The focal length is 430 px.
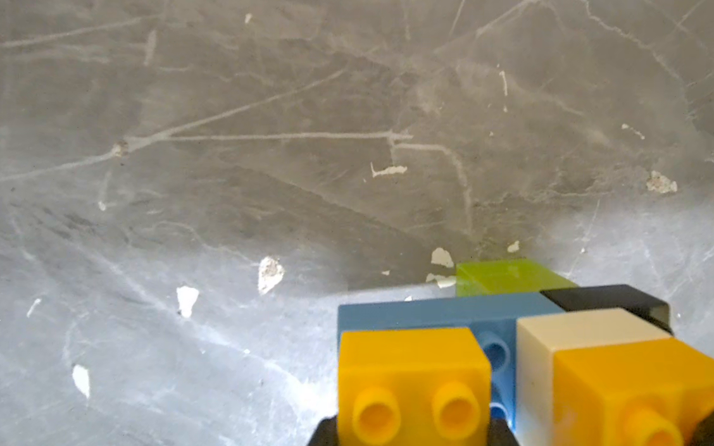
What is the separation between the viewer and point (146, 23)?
0.486 feet

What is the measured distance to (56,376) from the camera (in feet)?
0.533

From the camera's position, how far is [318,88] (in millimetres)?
155

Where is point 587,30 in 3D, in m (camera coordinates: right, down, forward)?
(0.093, -0.073, 0.158)

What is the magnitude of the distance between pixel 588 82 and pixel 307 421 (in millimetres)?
169

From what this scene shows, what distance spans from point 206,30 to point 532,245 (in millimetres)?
144

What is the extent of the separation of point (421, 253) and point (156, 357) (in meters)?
0.103

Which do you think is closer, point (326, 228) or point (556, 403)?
point (556, 403)

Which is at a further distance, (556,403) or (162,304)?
(162,304)

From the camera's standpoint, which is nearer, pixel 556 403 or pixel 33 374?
pixel 556 403

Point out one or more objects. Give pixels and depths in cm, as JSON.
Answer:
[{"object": "grey table", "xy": [254, 99], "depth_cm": 15.4}, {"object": "yellow brick", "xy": [411, 400], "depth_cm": 8.3}]

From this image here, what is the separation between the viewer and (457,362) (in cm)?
8.3

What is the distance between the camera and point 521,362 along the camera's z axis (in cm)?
10.2

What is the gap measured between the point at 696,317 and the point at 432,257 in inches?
5.07

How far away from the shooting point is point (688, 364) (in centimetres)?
8.0

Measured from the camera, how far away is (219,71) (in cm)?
15.2

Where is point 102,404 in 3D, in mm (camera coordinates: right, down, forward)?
(-89, 60, 165)

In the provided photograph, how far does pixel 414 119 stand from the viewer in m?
0.158
